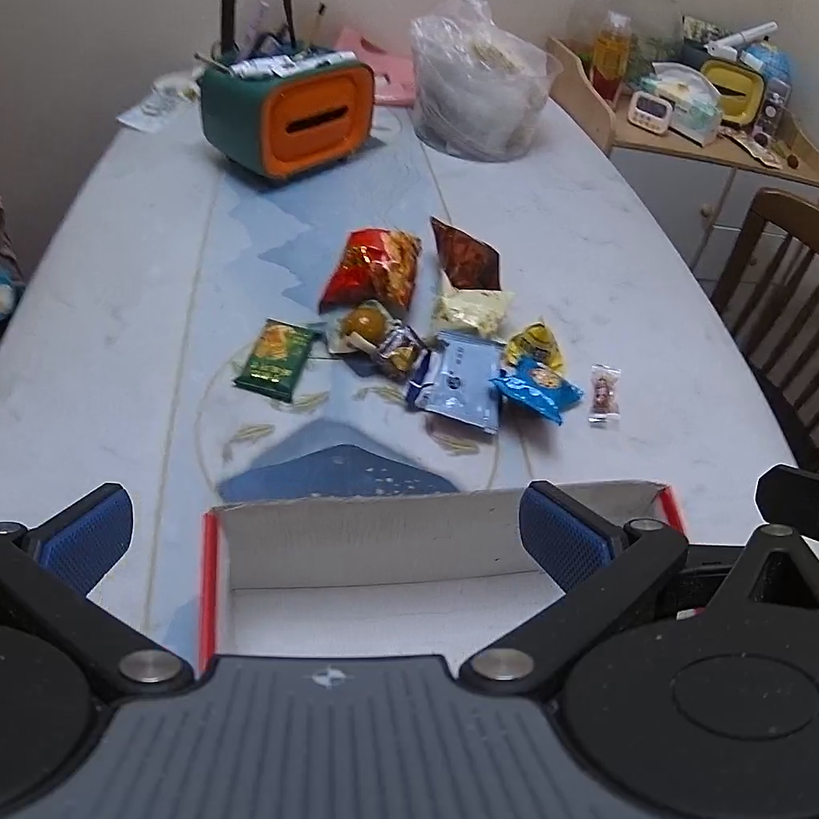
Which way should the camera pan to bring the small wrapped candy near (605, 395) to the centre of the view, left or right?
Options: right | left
right
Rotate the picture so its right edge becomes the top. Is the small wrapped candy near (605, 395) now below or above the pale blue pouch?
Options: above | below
above
